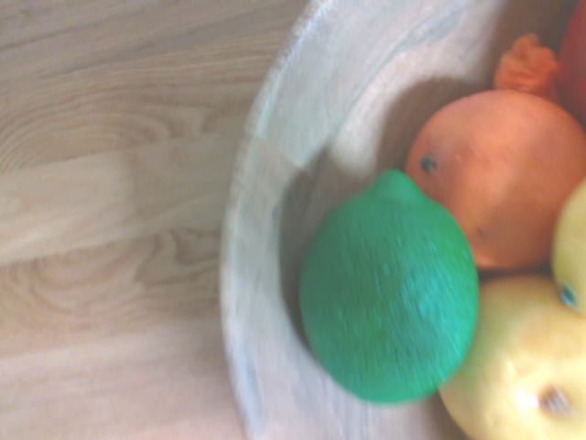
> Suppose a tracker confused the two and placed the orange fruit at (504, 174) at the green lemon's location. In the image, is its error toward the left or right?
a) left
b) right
a) left
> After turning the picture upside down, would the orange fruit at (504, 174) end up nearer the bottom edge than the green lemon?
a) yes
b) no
a) yes
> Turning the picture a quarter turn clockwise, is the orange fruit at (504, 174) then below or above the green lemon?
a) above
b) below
b) below
